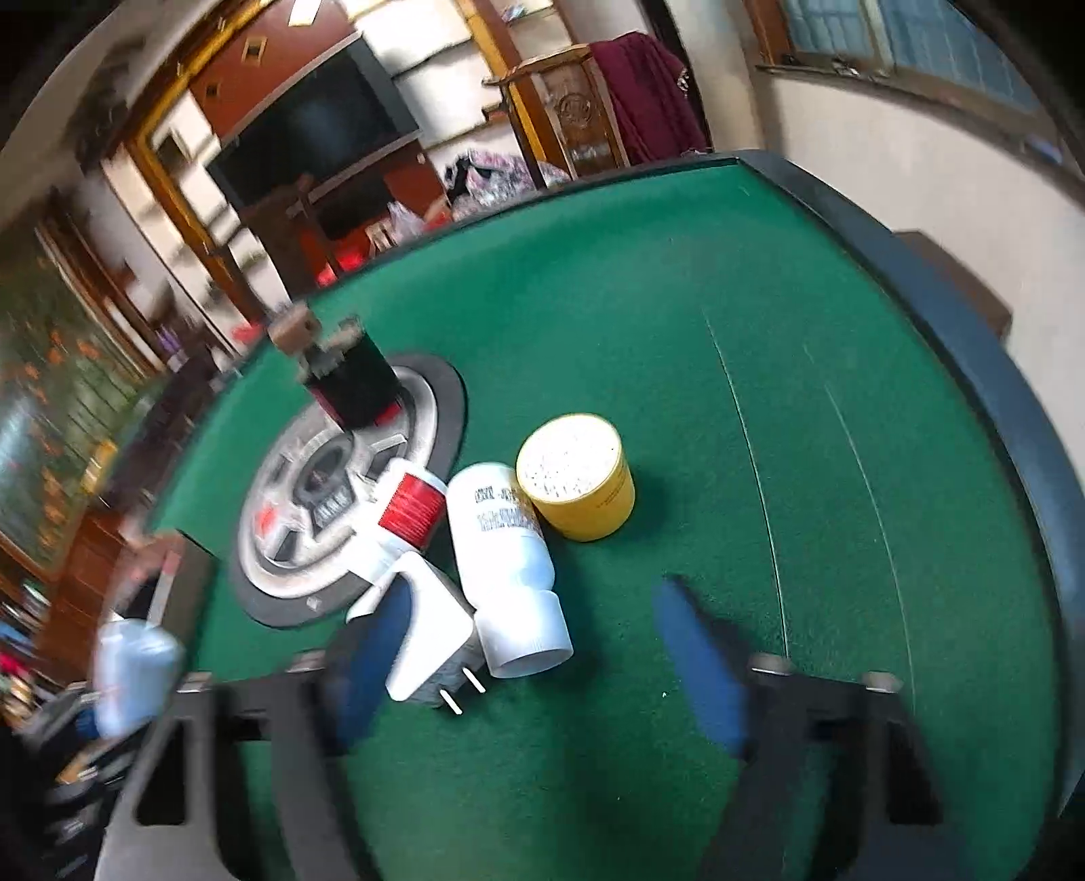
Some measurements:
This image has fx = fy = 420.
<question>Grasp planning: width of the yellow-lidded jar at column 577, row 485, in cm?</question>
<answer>4.0</answer>
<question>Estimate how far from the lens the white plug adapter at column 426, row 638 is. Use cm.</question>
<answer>14.5</answer>
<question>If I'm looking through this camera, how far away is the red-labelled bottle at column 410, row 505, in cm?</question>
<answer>17.9</answer>
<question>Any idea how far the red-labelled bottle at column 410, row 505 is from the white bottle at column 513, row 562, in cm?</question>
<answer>6.1</answer>
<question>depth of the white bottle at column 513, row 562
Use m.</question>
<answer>0.144</answer>
